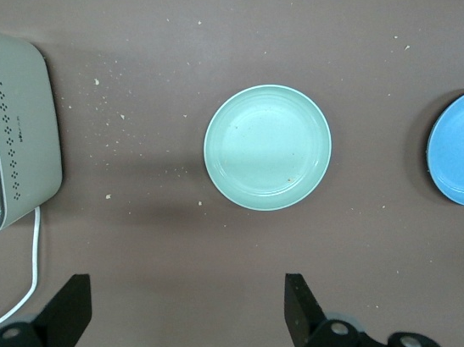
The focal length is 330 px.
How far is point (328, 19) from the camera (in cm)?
49.6
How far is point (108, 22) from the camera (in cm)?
49.0
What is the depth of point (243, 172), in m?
0.532
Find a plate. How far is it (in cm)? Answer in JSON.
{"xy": [268, 138], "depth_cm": 52.4}
